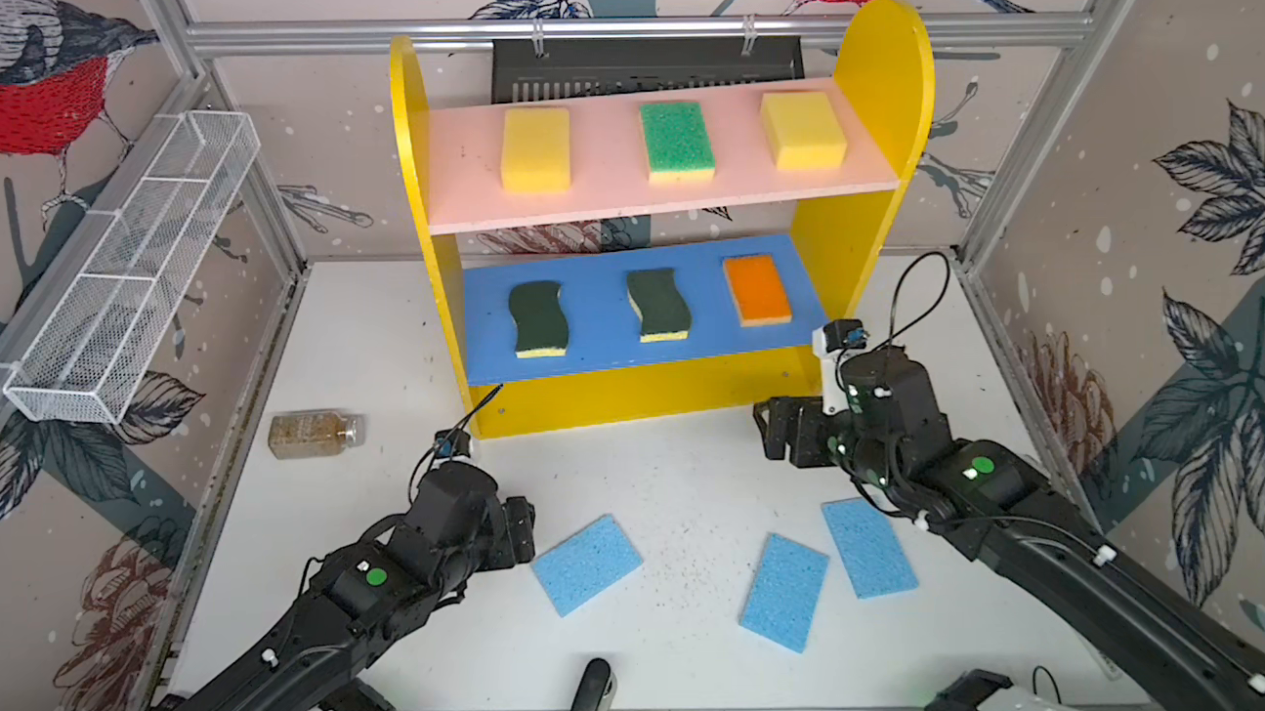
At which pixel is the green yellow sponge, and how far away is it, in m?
(678, 151), 0.739 m
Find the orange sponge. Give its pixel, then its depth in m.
(760, 298), 0.967 m
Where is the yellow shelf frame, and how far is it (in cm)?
(899, 85), 68.5 cm
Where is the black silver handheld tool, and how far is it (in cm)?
(591, 704), 74.5 cm
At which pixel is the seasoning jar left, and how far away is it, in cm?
(305, 434), 96.1 cm
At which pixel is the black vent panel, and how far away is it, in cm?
(524, 71), 95.6 cm
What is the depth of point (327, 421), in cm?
97.7
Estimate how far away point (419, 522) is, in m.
0.610
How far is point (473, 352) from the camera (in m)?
0.944
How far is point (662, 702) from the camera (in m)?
0.791
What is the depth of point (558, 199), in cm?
71.9
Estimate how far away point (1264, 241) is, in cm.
70.3
